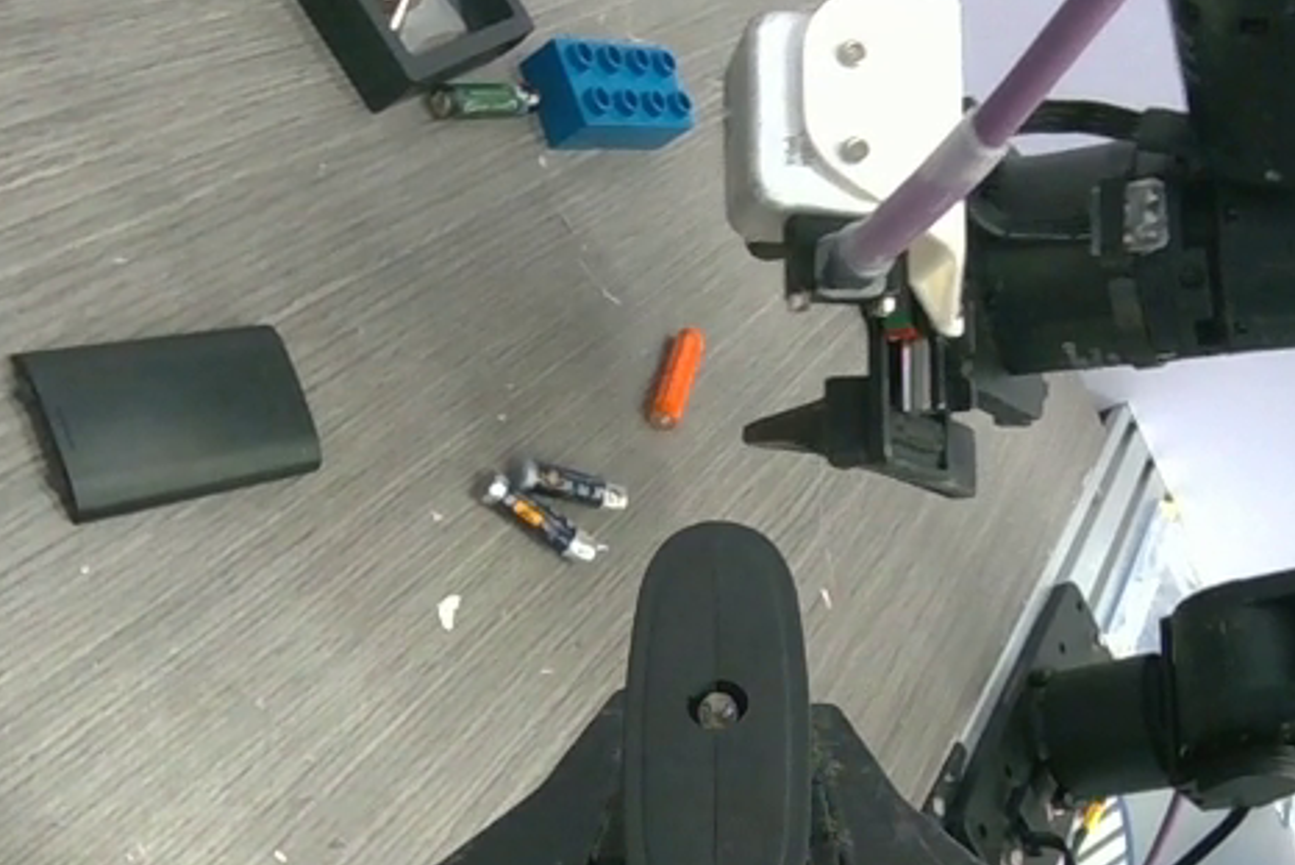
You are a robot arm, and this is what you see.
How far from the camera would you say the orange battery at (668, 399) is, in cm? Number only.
42.3

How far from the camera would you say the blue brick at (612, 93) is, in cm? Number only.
42.2

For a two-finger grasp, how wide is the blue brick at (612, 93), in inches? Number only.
1.4

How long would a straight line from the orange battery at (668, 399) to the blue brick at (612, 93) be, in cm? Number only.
11.0

